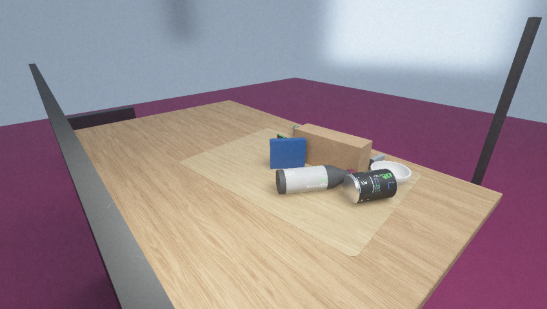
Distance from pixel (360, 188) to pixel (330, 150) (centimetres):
18.4
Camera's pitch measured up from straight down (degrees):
65
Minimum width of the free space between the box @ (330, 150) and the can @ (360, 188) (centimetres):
3.9
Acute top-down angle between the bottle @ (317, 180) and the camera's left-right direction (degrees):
11
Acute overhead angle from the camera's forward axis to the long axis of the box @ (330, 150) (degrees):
47
